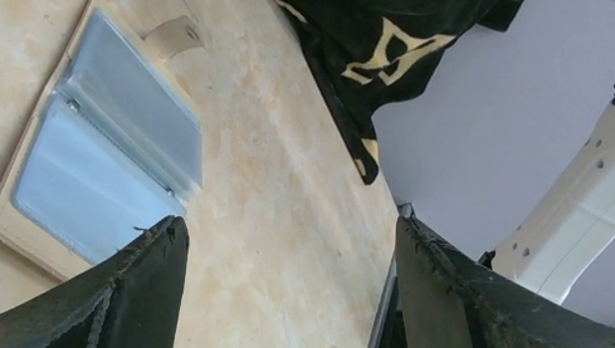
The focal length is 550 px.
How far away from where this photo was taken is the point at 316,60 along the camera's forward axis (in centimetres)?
62.0

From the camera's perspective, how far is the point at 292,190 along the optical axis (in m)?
0.464

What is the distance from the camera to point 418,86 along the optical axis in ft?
2.447

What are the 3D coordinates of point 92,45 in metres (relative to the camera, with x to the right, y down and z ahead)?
(-0.106, -0.063, 0.261)

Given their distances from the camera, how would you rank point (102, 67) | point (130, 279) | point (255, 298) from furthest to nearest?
point (255, 298) → point (102, 67) → point (130, 279)

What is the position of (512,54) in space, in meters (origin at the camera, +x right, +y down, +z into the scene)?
(0.288, -0.168, 0.766)

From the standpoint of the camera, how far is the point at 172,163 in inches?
11.51

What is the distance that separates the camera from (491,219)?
85.6cm

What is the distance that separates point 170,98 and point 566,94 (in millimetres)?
632

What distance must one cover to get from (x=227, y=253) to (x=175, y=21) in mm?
143

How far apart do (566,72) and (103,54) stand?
2.222ft

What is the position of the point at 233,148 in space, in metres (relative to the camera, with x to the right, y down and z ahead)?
(-0.053, -0.018, 0.389)

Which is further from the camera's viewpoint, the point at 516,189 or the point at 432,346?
the point at 516,189

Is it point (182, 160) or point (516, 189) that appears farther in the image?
point (516, 189)

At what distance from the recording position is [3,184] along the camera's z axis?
19.9cm

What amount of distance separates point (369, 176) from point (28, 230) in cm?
51.0

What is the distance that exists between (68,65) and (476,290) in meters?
0.221

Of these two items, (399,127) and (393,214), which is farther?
(399,127)

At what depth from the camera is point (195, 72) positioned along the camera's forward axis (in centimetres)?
37.0

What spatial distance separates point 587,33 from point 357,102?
33.2cm

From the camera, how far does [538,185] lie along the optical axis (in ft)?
2.690

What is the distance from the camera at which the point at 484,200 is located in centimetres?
84.7

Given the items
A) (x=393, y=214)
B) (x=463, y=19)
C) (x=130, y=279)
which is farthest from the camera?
(x=393, y=214)
